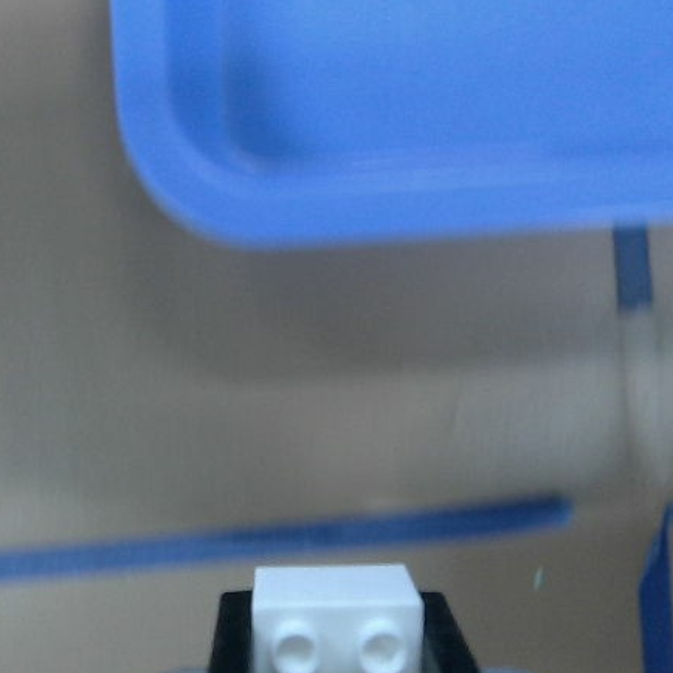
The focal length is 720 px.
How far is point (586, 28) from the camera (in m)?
0.208
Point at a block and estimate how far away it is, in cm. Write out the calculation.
Location: (338, 628)
Endpoints: (253, 652), (421, 652)
Size in the image = 421 − 253 = 168 px
Physical size ≈ 3.1 cm
Depth = focal length × physical size ÷ size in the image = 720 × 3.1 ÷ 168 = 13.3 cm
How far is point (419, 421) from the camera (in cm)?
21.6
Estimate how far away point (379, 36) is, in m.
0.210
